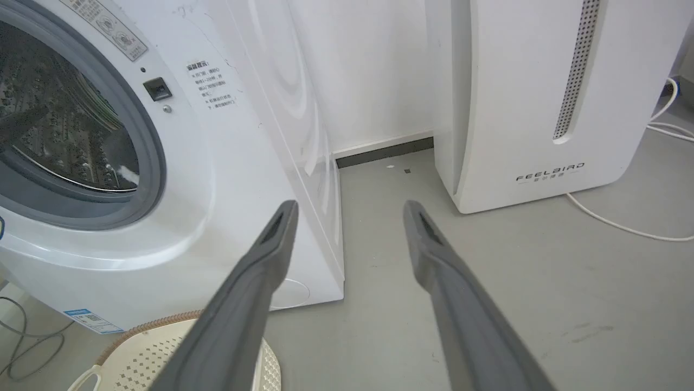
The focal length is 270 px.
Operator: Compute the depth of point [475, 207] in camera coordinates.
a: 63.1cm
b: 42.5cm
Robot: a: 63.1cm
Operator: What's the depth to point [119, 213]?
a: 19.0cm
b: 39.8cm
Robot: b: 39.8cm
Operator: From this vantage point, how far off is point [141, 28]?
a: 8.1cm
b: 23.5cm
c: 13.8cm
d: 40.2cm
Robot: b: 23.5cm
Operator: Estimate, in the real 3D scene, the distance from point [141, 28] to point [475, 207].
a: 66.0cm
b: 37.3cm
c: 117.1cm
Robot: a: 66.0cm
